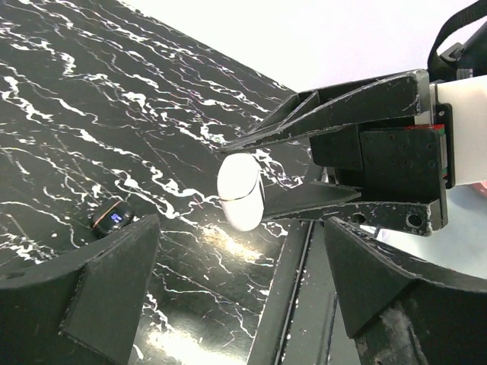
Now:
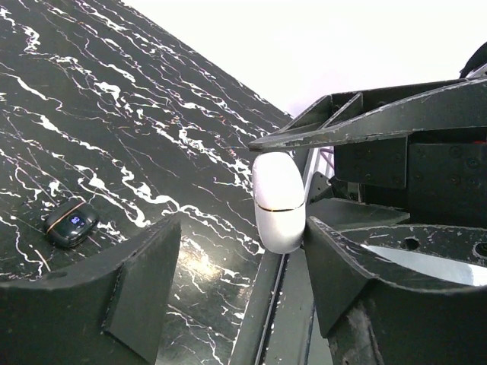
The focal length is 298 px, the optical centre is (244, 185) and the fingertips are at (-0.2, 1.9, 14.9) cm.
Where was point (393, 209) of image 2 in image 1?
[353, 189]
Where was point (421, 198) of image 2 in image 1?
[374, 178]
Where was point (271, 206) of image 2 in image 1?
[226, 197]
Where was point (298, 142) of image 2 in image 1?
[252, 144]
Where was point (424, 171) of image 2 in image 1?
[373, 155]
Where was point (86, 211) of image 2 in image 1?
[123, 208]
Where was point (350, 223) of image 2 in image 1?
[307, 203]
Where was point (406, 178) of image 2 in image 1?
[362, 161]
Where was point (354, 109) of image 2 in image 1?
[309, 107]
